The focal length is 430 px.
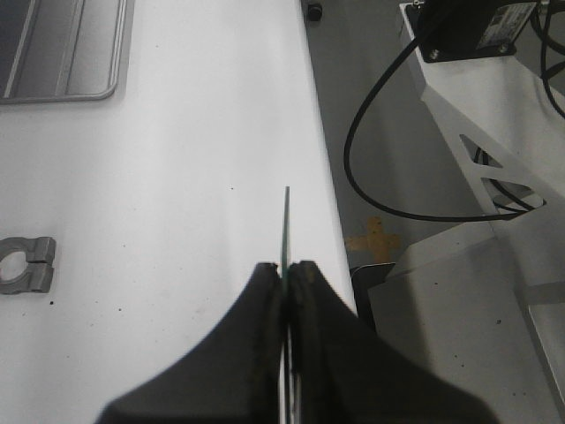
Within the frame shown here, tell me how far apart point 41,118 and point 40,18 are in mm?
132

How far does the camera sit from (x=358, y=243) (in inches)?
47.06

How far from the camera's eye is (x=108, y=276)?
1.041ft

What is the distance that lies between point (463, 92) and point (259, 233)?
0.25 metres

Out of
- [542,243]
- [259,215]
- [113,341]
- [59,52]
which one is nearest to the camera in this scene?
[113,341]

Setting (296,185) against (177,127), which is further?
(177,127)

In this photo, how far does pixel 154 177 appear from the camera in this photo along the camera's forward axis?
0.36 metres

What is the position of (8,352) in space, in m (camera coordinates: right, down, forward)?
(-0.183, 0.107, 0.290)

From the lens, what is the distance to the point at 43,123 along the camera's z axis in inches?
15.05

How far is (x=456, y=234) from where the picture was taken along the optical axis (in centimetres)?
79.8

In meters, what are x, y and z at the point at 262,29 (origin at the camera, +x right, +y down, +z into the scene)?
(-0.021, -0.168, 0.448)

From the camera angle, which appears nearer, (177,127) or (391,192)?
(177,127)

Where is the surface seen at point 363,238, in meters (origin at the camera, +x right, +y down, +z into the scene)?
(0.222, 0.129, 1.201)

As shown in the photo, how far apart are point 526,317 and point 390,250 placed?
68.3cm

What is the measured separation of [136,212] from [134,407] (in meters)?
0.30

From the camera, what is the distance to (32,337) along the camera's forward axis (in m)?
0.29

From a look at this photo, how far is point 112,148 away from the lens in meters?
0.37

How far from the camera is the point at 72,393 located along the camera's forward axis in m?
0.28

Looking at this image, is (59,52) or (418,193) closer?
(59,52)

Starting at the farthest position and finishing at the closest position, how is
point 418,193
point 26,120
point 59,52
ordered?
point 418,193 → point 59,52 → point 26,120

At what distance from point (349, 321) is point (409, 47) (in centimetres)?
32.6

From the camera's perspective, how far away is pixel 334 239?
1.101 ft

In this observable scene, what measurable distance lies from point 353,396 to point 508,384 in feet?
1.92
